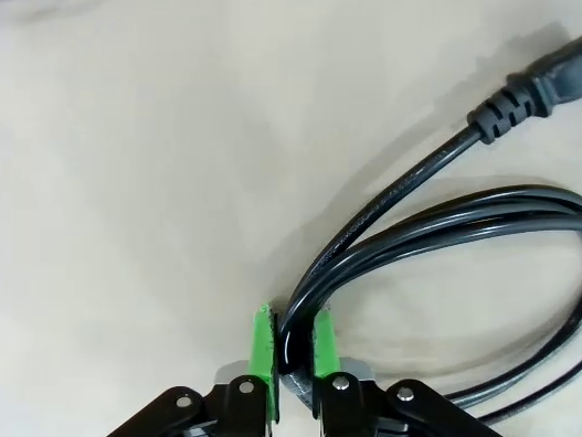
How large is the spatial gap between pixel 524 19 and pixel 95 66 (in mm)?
154

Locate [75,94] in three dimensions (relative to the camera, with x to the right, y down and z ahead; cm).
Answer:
(-8.0, -4.7, 12.9)

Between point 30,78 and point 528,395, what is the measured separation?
0.28 meters

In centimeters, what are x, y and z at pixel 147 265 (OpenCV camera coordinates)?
(-5.7, 1.8, 15.2)

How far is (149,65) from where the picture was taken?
0.412 ft

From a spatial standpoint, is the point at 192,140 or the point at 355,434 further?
the point at 192,140

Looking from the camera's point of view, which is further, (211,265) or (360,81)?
(211,265)

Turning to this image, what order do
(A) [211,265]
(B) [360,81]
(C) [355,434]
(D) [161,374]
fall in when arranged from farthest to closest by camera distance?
(D) [161,374] → (A) [211,265] → (B) [360,81] → (C) [355,434]

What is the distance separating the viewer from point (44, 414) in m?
0.19

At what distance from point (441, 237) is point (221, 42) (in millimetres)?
100

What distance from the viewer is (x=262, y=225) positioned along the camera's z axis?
144 mm

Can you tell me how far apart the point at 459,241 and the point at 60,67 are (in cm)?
16.0

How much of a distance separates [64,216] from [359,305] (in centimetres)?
12.5

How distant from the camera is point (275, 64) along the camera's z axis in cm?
12.5

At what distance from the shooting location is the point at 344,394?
101mm

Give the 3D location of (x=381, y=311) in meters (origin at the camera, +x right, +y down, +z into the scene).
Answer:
(0.036, 0.037, 0.155)

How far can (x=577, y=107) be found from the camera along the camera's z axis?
12.2 cm

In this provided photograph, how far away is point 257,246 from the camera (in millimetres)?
147

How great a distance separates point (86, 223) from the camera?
0.15m

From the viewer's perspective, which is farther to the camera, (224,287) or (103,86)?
(224,287)

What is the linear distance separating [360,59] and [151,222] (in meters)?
0.10

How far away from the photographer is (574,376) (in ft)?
0.54

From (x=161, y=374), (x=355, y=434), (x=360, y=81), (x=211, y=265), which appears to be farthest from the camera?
(x=161, y=374)
